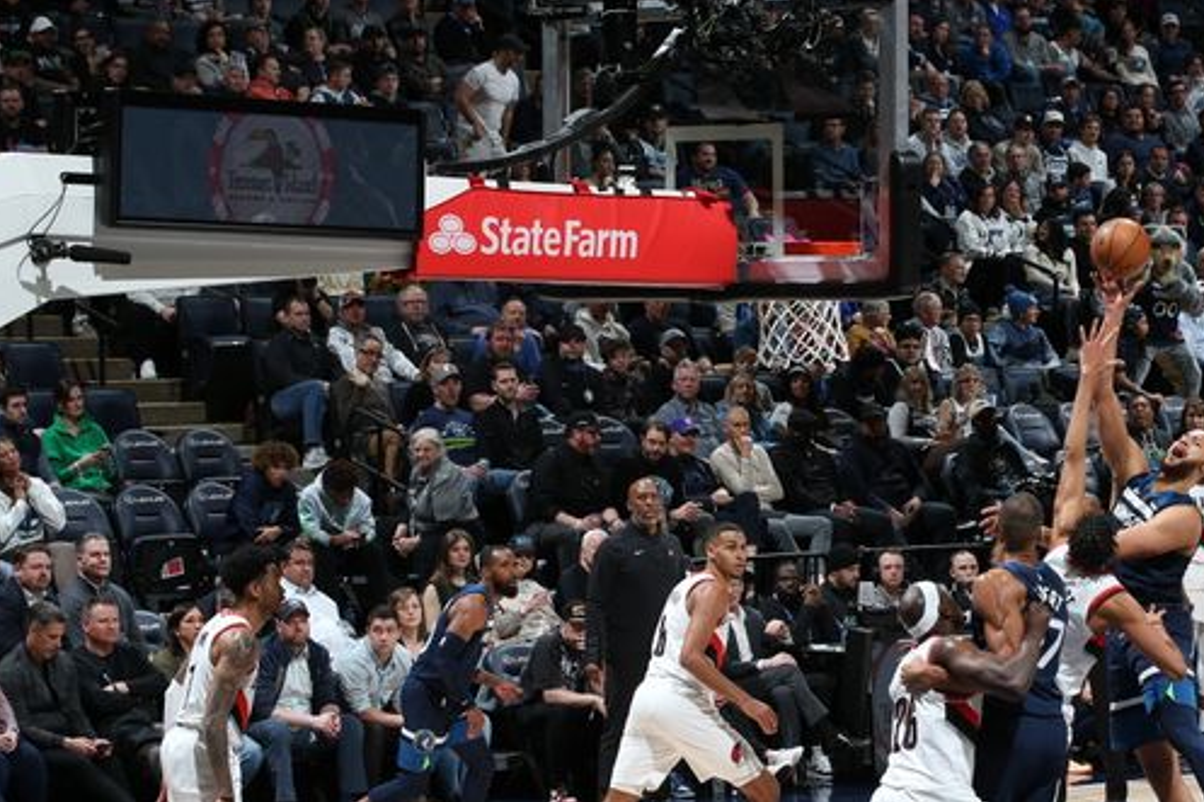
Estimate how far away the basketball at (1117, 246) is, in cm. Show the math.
Endpoints: (1120, 217), (1120, 282)
True size ≈ 27.3 cm
Size in pixels = 282 − 217 = 65 px
Focal length ≈ 2970 px
Distance = focal length × true size / size in pixels = 2970 × 27.3 / 65 = 1247.4 cm
